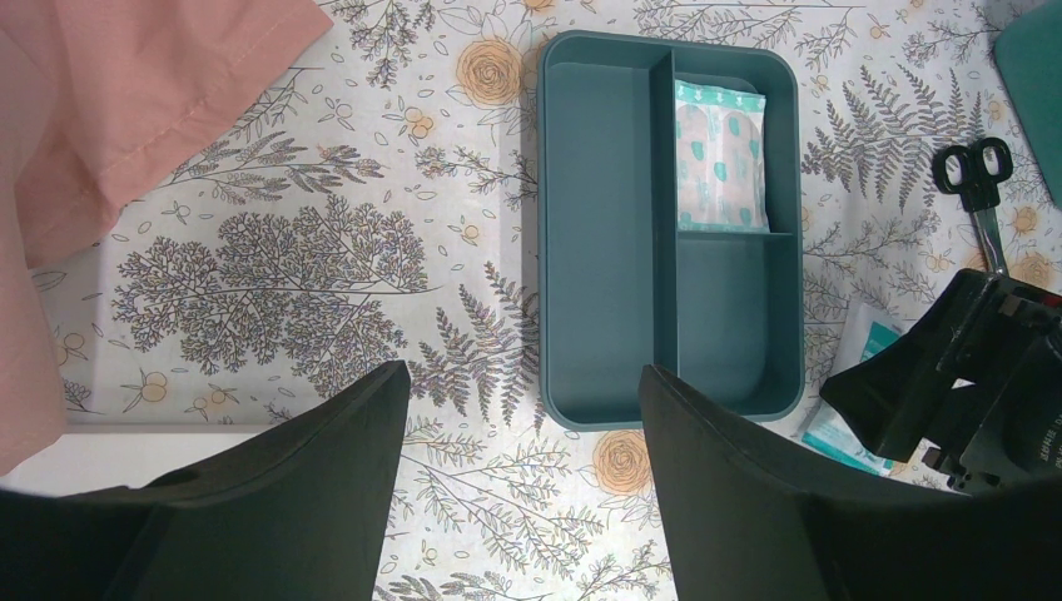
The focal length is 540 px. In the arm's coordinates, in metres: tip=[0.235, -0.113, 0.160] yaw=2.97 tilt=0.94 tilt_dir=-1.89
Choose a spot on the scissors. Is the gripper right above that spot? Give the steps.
Scissors: pixel (974, 188)
Going straight down, the gripper lands at: (473, 352)
Error right in the image ≈ 0.341 m
Error up in the image ≈ 0.113 m
Image right, in the arm's axes = (cos(yaw), sin(yaw)) = (cos(2.97), sin(2.97)) = (-0.985, 0.171)
Image up, in the arm's axes = (-sin(yaw), cos(yaw)) = (-0.171, -0.985)
Move = error right × image right + error up × image up = 0.341 × (-0.985, 0.171) + 0.113 × (-0.171, -0.985) = (-0.355, -0.053) m
Goal = tip + move = (0.235, -0.113) + (-0.355, -0.053) = (-0.120, -0.166) m
Length of the move = √((-0.355)² + (-0.053)²) = 0.359 m
Lined up (within 0.02 m)? 0.359 ≥ 0.02, so no
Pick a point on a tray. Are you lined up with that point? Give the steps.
Tray: pixel (676, 299)
Going straight down, the gripper lands at: (473, 352)
Error right in the image ≈ 0.112 m
Error up in the image ≈ 0.031 m
Image right, in the arm's axes = (cos(yaw), sin(yaw)) = (cos(2.97), sin(2.97)) = (-0.985, 0.171)
Image up, in the arm's axes = (-sin(yaw), cos(yaw)) = (-0.171, -0.985)
Move = error right × image right + error up × image up = 0.112 × (-0.985, 0.171) + 0.031 × (-0.171, -0.985) = (-0.116, -0.011) m
Goal = tip + move = (0.235, -0.113) + (-0.116, -0.011) = (0.119, -0.124) m
Length of the move = √((-0.116)² + (-0.011)²) = 0.117 m
Lined up (within 0.02 m)? 0.117 ≥ 0.02, so no
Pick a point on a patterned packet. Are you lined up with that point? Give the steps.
Patterned packet: pixel (716, 112)
Going straight down, the gripper lands at: (473, 352)
Error right in the image ≈ 0.144 m
Error up in the image ≈ 0.147 m
Image right, in the arm's axes = (cos(yaw), sin(yaw)) = (cos(2.97), sin(2.97)) = (-0.985, 0.171)
Image up, in the arm's axes = (-sin(yaw), cos(yaw)) = (-0.171, -0.985)
Move = error right × image right + error up × image up = 0.144 × (-0.985, 0.171) + 0.147 × (-0.171, -0.985) = (-0.167, -0.120) m
Goal = tip + move = (0.235, -0.113) + (-0.167, -0.120) = (0.068, -0.233) m
Length of the move = √((-0.167)² + (-0.120)²) = 0.206 m
Lined up (within 0.02 m)? 0.206 ≥ 0.02, so no
